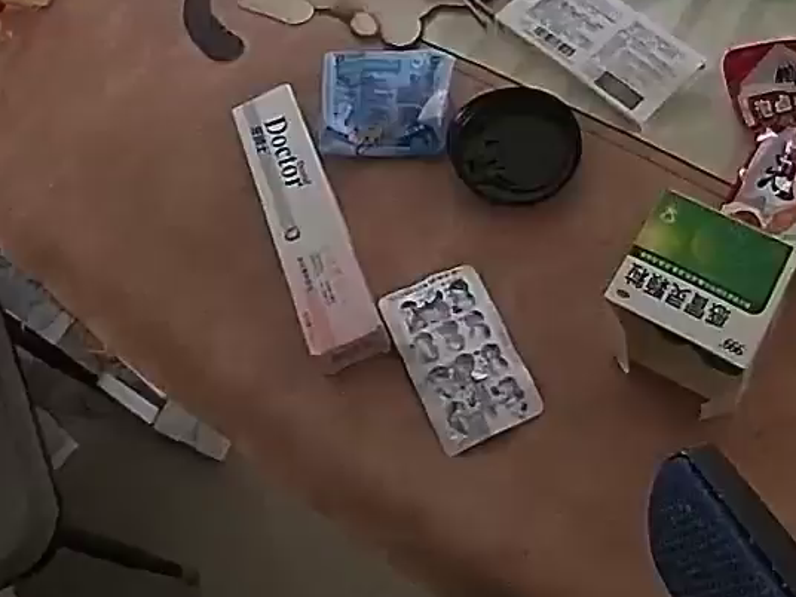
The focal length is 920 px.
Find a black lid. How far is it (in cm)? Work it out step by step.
Pixel: (516, 149)
Endpoints: (447, 145), (581, 145)
Apparent size = 581 - 447 = 134 px
Real size ≈ 9.2 cm
Depth = focal length · real size / apparent size = 920 · 9.2 / 134 = 63.2 cm
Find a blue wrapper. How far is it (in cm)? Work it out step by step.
Pixel: (385, 101)
Endpoints: (322, 100), (447, 103)
Apparent size = √((447 - 322)² + (103 - 100)²) = 125 px
Real size ≈ 8.8 cm
Depth = focal length · real size / apparent size = 920 · 8.8 / 125 = 64.8 cm
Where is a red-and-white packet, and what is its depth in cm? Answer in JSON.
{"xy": [789, 101], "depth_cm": 52.7}
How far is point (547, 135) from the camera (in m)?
0.598
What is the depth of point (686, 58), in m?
0.584
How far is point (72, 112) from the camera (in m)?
0.776
